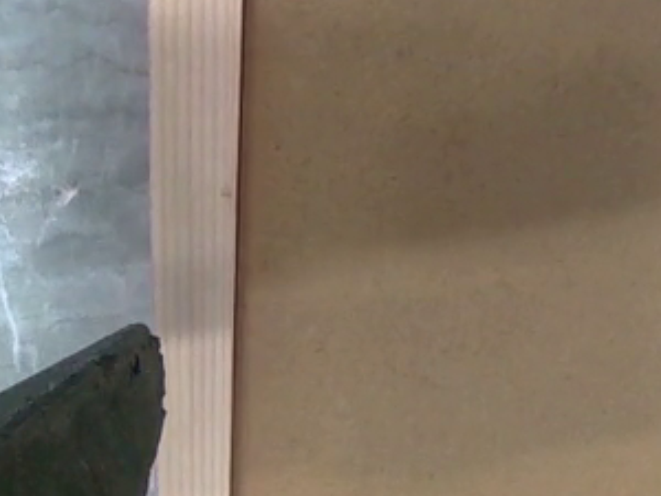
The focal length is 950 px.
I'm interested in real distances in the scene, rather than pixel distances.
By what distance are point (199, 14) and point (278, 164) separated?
0.030 metres

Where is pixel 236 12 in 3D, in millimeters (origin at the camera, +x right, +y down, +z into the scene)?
(-15, -40, 164)

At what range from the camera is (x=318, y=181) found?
0.179 meters

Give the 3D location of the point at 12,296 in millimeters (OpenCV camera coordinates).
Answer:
(-59, 9, 189)

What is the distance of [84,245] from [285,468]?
2.43 inches

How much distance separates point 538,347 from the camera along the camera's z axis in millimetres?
199

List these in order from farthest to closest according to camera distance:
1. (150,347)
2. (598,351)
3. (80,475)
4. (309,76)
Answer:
(598,351)
(309,76)
(150,347)
(80,475)

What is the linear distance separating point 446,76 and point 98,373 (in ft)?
0.276

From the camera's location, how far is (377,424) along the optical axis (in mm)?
202

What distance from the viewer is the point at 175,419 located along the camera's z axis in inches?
7.56

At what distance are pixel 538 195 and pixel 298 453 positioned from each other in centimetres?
7.3

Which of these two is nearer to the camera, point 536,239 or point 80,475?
point 80,475

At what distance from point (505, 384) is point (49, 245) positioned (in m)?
0.096

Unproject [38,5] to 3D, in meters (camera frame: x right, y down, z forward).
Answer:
(-0.048, -0.041, 0.167)

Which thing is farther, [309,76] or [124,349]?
[309,76]

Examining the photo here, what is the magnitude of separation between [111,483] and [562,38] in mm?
109

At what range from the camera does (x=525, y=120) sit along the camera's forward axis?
0.178m

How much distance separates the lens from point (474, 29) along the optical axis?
6.71 inches

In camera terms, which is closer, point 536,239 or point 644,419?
point 536,239

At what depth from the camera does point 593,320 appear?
0.198m

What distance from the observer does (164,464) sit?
195 millimetres

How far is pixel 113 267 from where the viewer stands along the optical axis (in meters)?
0.189

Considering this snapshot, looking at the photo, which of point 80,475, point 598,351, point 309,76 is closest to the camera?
point 80,475
